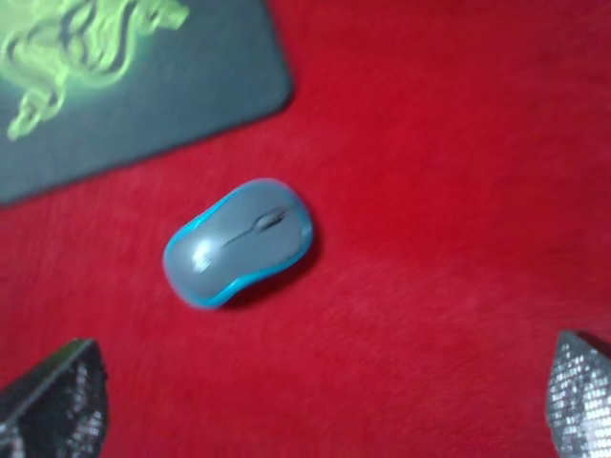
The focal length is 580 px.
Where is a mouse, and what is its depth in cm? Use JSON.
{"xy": [255, 233], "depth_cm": 35.4}
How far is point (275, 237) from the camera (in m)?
0.356
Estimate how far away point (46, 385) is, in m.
0.100
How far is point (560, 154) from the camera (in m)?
0.355
